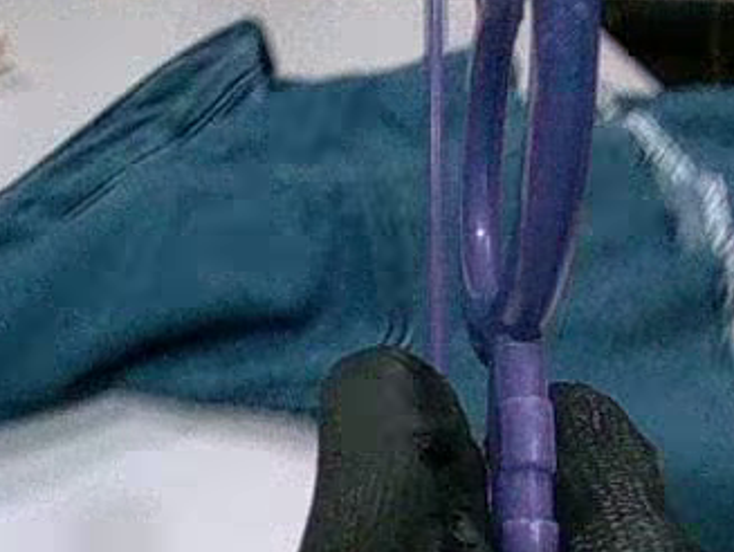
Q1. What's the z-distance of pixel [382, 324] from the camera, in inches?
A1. I'd say 11.1 inches.

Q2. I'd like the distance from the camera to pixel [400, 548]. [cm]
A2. Roughly 6.0 centimetres.

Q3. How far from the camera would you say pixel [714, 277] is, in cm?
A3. I'd say 29.5 centimetres.

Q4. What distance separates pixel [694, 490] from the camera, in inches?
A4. Maybe 8.4 inches.

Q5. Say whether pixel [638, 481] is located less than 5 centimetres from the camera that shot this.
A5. no

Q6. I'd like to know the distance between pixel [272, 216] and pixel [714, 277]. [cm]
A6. roughly 14.7 centimetres

